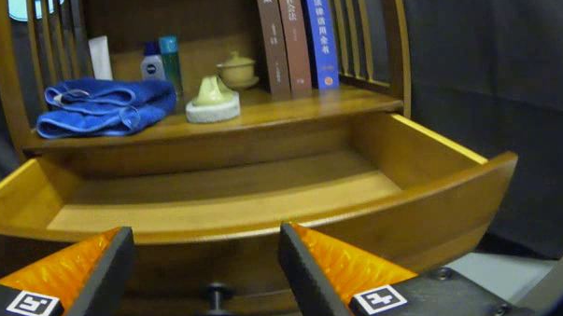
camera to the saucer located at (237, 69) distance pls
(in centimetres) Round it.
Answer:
The camera is 55 cm from the saucer located at (237, 69).
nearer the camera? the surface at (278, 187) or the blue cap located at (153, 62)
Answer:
The surface at (278, 187).
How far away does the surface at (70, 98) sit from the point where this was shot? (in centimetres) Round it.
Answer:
The camera is 36 cm from the surface at (70, 98).
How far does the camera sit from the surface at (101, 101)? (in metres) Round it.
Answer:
0.36 m from the camera.
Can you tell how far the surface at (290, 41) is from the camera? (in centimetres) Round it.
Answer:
It's about 49 cm away.
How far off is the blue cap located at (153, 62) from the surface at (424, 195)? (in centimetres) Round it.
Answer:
About 56 cm, straight-line.
